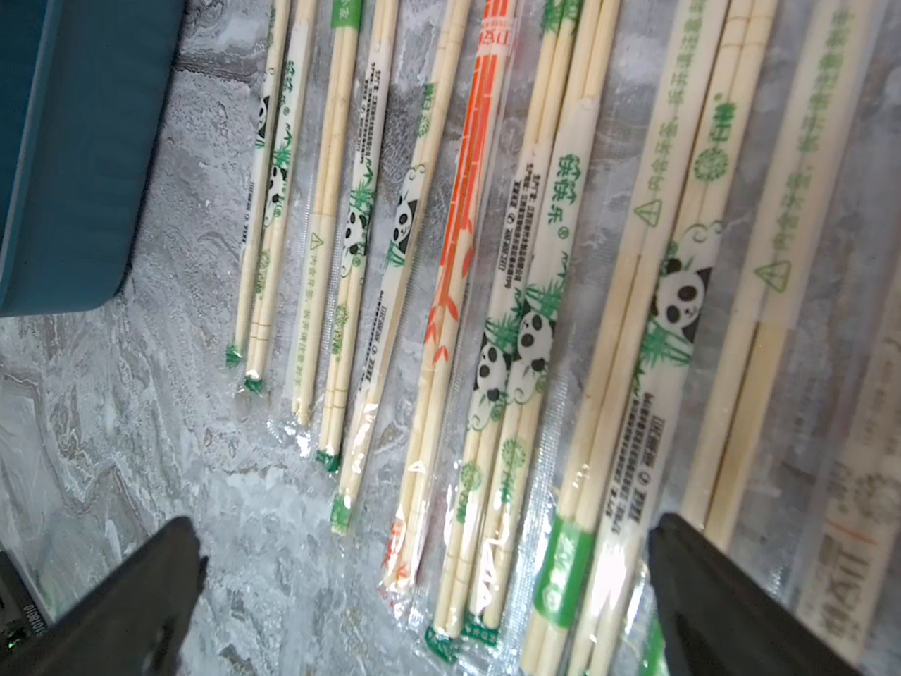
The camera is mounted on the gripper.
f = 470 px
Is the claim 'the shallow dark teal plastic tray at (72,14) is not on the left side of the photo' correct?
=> no
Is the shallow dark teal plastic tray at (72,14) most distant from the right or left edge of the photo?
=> right
